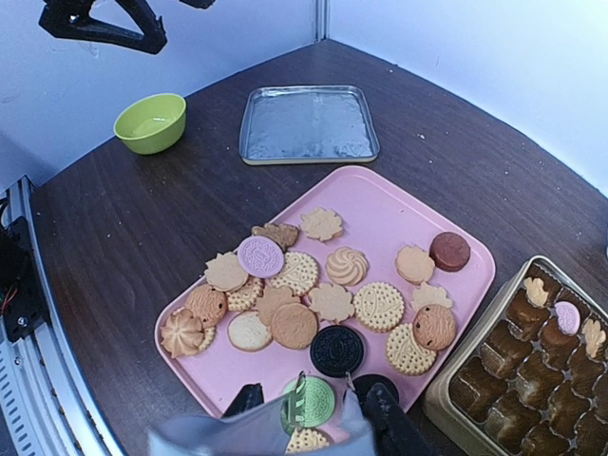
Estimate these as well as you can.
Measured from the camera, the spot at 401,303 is 11 in away.
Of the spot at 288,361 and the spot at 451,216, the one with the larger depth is the spot at 451,216.
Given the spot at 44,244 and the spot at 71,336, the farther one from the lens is the spot at 44,244.
